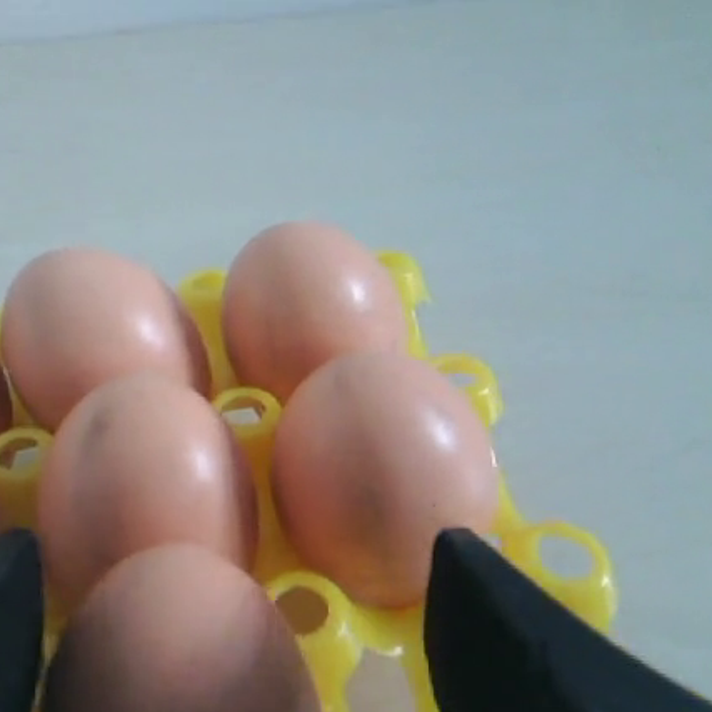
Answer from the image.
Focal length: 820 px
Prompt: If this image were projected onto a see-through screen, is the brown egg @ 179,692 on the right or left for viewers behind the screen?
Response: right

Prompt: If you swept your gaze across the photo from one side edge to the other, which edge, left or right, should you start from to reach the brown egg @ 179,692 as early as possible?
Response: left

